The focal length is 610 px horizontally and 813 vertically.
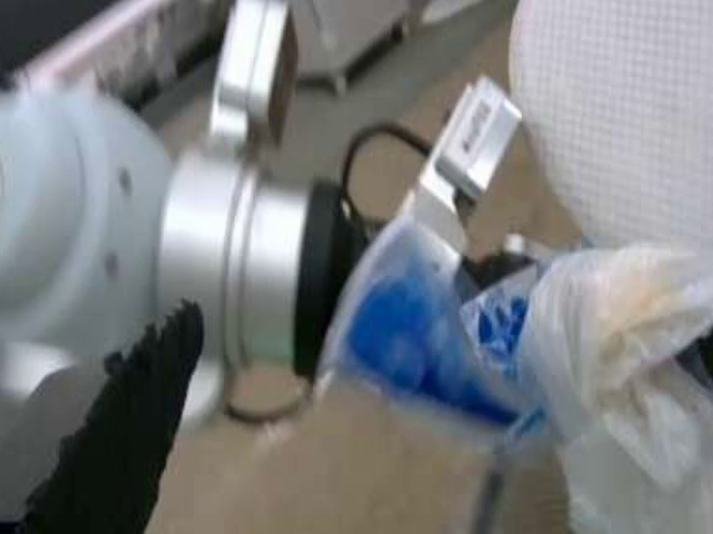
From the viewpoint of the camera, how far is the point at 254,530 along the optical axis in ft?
2.627

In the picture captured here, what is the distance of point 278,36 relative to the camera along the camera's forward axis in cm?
27.3

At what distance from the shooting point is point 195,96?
10.258 ft

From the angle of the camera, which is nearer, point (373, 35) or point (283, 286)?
point (283, 286)

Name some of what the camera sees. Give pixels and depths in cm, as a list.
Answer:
- white slipper (676, 88): 24.3 cm

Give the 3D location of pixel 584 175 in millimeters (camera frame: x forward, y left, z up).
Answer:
(260, -100, 30)

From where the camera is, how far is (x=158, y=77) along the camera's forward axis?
3.206 meters

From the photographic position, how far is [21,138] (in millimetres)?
241

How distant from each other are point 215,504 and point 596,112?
0.753 metres

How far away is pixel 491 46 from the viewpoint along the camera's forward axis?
162.3 centimetres

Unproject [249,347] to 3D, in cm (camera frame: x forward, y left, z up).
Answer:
(25.3, 4.4, -2.5)

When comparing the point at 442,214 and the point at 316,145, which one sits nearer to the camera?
the point at 442,214

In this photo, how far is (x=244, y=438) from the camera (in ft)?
3.107

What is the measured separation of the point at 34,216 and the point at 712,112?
0.262 metres

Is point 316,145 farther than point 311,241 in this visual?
Yes

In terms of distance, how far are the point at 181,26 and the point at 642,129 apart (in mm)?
3280

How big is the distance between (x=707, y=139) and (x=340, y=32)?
5.850ft

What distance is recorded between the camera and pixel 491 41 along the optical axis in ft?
5.376
